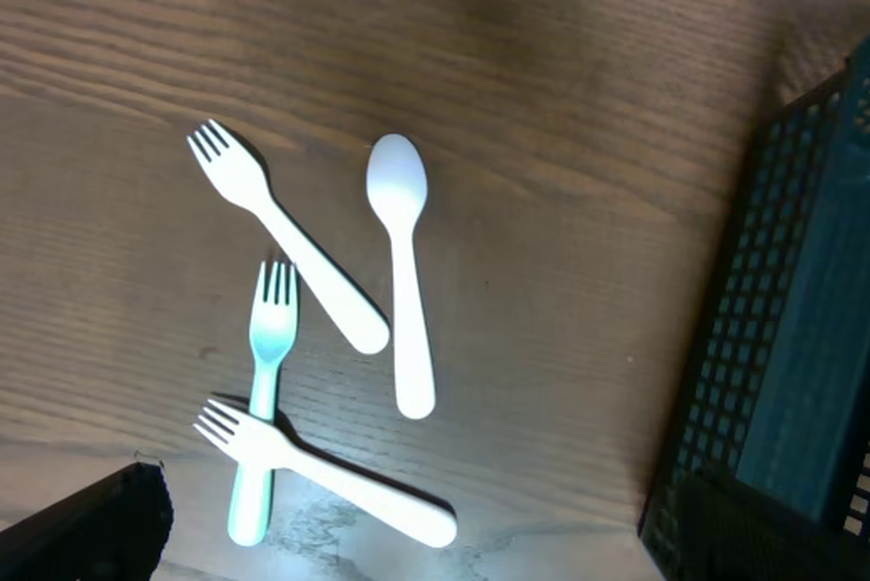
Should the camera swing right or left to carry the dark basket seen at (x=808, y=411) away from the centre of the view? Format: JSON
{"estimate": "left"}
Would nudging the camera rightward bring the dark basket seen at (x=808, y=411) closer to the middle of the view? Format: JSON
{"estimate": "yes"}
